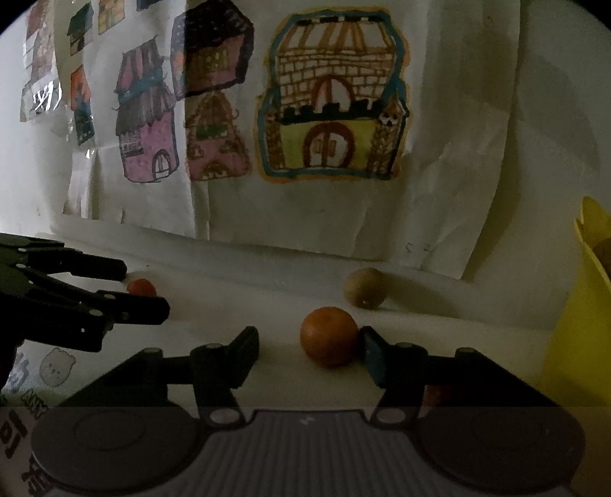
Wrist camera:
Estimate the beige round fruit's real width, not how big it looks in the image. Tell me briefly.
Approximately 0.030 m.

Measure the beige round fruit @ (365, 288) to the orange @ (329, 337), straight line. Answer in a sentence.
I get 0.048 m.

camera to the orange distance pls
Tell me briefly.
Approximately 0.141 m.

